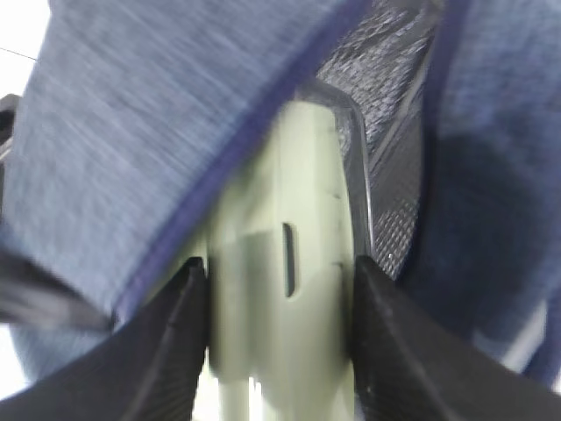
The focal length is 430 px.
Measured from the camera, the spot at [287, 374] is 9.4 centimetres away.
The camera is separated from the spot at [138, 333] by 8.0 centimetres.
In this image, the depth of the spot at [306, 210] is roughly 9.7 centimetres.
